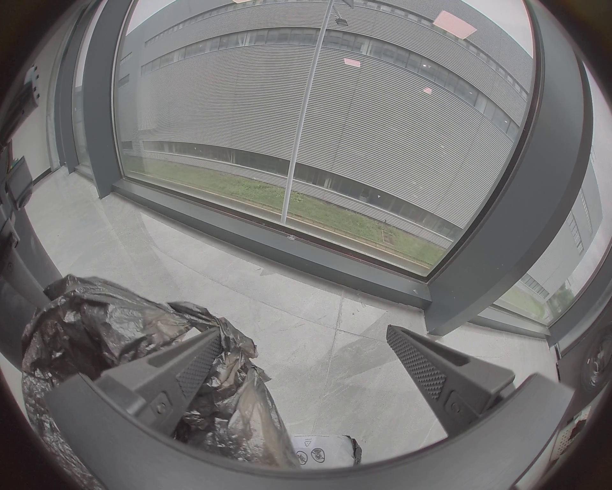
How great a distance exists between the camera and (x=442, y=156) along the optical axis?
0.260m

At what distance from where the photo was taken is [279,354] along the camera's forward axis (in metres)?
0.278

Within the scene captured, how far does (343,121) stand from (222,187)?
1.236 ft

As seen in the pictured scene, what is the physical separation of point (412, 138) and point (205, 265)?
55.6 centimetres

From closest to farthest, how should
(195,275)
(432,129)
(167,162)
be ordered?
(432,129)
(195,275)
(167,162)

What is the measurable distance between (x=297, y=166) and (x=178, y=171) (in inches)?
17.27

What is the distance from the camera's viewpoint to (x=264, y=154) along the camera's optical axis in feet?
1.207

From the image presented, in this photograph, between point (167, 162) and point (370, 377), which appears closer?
point (370, 377)

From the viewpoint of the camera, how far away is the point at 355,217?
15.95 inches

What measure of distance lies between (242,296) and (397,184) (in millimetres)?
427

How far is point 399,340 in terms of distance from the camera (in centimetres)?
7.9

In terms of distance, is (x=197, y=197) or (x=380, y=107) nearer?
(x=380, y=107)

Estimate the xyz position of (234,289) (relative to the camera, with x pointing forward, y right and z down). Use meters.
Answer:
(0.357, -0.166, 0.101)

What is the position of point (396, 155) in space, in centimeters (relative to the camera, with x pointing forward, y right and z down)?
(29.4, 18.9, -18.8)

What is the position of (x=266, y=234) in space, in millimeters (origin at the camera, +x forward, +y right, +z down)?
(450, -109, -29)

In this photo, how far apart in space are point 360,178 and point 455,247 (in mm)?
323

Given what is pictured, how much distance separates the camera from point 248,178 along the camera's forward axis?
0.416m

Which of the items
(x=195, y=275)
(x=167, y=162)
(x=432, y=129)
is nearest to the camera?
(x=432, y=129)

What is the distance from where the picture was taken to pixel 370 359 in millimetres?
298

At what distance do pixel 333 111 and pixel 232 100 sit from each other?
9.67 inches

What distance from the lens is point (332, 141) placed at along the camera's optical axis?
31.5 cm

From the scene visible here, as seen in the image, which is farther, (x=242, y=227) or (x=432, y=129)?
(x=242, y=227)

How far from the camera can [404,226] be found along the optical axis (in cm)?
38.0
